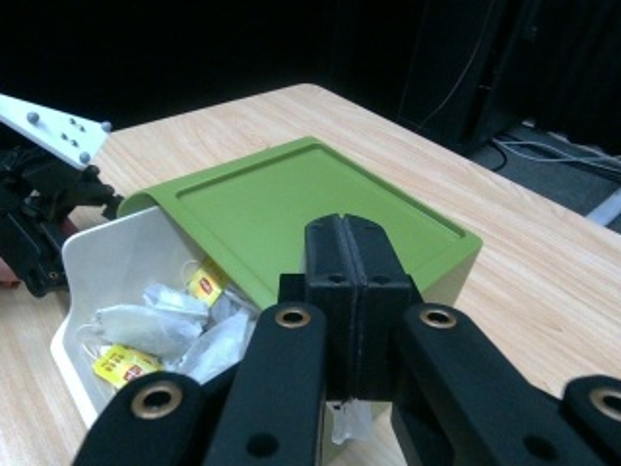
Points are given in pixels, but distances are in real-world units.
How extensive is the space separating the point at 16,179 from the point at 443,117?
4.889 ft

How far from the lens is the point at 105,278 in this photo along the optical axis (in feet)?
0.76

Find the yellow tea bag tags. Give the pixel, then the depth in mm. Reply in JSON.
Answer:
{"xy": [123, 362], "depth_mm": 240}

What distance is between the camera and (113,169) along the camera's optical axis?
1.529 feet

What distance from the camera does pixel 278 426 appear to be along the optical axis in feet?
0.16

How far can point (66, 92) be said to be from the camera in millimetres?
933

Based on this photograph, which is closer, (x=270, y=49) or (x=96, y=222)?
(x=96, y=222)

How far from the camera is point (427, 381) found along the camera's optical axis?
0.206ft

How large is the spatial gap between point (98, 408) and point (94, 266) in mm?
72

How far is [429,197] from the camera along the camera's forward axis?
1.574 feet

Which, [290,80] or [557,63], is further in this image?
[557,63]

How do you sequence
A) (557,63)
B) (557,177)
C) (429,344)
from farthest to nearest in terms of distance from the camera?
1. (557,63)
2. (557,177)
3. (429,344)

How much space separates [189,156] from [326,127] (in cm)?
20.1

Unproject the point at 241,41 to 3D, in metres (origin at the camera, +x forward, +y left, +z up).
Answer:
(1.229, 0.203, 0.562)

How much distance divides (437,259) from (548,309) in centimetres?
22.0

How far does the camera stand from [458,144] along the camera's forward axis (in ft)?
5.33

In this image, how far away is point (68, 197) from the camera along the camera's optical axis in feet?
1.05

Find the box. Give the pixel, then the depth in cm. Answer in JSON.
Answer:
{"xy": [96, 263], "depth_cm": 22.3}

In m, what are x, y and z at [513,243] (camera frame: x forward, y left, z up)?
(0.430, -0.204, -0.011)
